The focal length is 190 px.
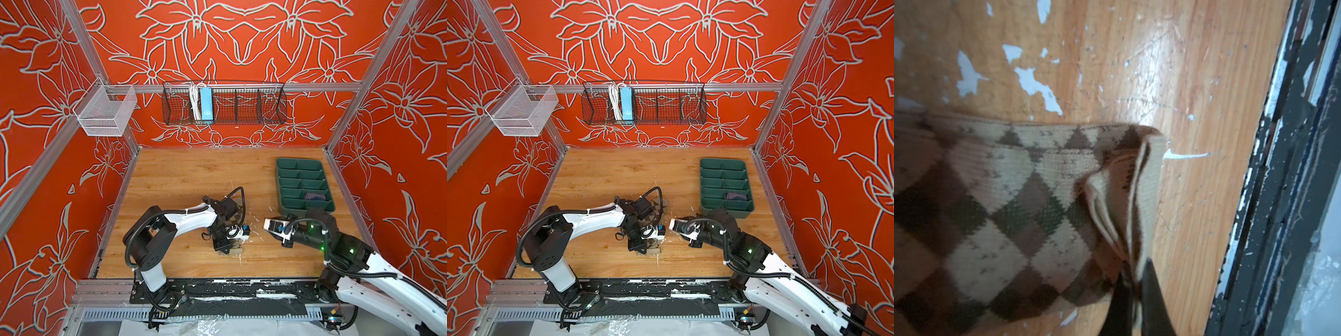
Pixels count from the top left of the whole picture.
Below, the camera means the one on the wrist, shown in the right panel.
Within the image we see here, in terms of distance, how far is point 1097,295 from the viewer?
113 millimetres

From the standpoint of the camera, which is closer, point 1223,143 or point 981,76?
point 981,76

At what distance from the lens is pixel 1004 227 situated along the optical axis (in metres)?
0.09

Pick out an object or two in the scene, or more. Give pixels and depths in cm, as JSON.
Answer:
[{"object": "argyle sock", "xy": [1013, 204], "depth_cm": 8.8}, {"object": "table", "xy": [1152, 73], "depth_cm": 9.4}]

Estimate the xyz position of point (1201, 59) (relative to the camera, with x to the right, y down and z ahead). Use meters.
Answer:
(0.047, -0.056, 0.099)

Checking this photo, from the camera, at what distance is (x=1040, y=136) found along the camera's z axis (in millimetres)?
85

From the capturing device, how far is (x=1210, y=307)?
160 millimetres

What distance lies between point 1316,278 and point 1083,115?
0.987 ft

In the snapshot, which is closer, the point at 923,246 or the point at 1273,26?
the point at 923,246

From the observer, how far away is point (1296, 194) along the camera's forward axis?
0.503 ft

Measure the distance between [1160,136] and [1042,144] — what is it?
5.6cm

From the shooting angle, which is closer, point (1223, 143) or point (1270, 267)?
point (1223, 143)

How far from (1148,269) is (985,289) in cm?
7.6

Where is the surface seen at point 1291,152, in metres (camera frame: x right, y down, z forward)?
(0.144, -0.011, 0.142)

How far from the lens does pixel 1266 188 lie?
0.473 ft

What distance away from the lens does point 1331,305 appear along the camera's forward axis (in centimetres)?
22.8

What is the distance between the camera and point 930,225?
0.08m
